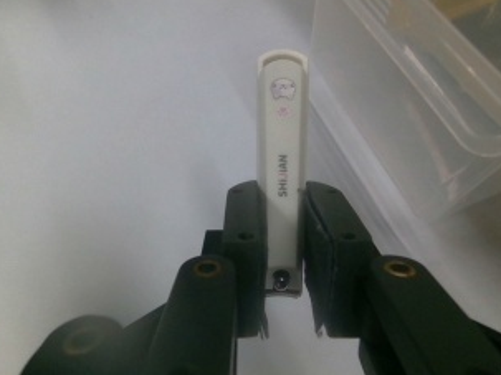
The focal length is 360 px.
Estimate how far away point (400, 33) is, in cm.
11.5
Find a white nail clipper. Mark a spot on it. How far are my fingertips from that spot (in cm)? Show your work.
Where the fingertips would meet: at (277, 210), depth ≈ 11.2 cm
White nail clipper: at (281, 73), depth ≈ 8.5 cm
Ahead = object depth - fingertip depth = 8.5 - 11.2 = -2.7 cm
Right of the fingertips ≈ -0.1 cm
Down from the fingertips ≈ -3.4 cm
Distance = sqrt(ahead^2 + right^2 + down^2) = sqrt((-2.7)^2 + (-0.1)^2 + (-3.4)^2) = 4.3 cm
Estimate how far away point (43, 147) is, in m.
0.21
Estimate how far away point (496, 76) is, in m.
0.10
